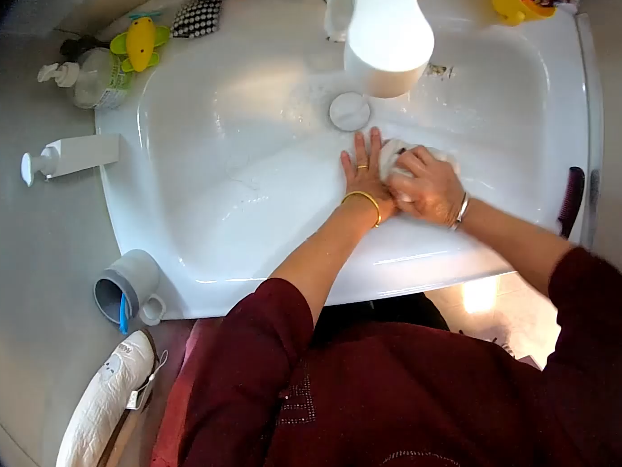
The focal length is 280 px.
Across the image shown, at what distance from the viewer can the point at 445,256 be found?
361 mm

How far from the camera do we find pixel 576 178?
0.29 m

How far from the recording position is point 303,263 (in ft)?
1.02

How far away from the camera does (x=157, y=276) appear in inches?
15.48

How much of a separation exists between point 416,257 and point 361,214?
0.333ft

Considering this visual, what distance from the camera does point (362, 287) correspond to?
387mm

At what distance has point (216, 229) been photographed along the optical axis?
460mm

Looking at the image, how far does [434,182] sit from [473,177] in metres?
0.14

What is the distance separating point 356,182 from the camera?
0.43 metres

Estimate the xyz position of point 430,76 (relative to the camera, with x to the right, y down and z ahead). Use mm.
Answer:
(196, -278, 395)

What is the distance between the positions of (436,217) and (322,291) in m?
0.19

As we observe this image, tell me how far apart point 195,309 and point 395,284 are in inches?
12.63

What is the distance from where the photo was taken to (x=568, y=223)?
1.054ft

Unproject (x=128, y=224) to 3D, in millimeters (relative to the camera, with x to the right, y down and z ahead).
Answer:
(-295, -17, 374)

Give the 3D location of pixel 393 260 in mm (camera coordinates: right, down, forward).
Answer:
(116, 39, 379)

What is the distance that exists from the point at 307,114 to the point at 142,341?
0.43 m

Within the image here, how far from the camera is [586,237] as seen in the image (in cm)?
30.8

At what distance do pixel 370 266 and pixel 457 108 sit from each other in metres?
0.31
